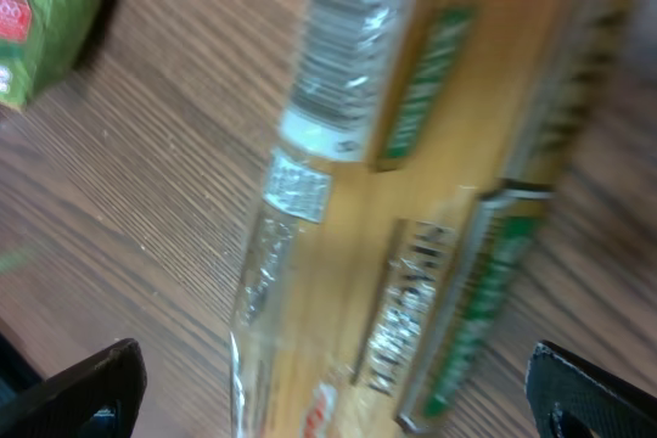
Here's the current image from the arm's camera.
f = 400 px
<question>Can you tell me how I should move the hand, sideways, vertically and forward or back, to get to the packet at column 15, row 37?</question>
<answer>Left: 11.5 cm / up: 7.2 cm / forward: 8.2 cm</answer>
